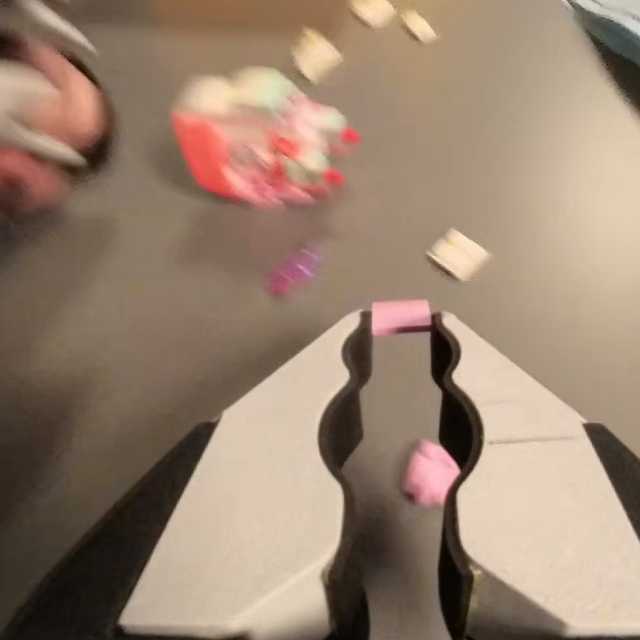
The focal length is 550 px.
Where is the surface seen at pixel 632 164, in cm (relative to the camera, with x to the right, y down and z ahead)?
(13.1, -6.4, 21.5)

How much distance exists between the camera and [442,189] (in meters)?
0.243

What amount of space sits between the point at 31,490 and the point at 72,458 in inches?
0.76

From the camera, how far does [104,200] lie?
0.317 m

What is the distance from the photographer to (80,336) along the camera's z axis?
0.270 m

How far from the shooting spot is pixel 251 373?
0.743ft

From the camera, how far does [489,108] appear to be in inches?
10.19

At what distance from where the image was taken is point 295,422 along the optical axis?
9.6 cm

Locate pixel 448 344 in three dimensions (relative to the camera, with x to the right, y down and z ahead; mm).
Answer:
(29, 6, 116)

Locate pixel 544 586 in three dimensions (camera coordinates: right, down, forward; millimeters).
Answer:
(28, 33, 62)

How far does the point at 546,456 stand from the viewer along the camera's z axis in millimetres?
82

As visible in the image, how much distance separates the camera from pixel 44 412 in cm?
25.3

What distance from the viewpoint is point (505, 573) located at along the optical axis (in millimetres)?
64
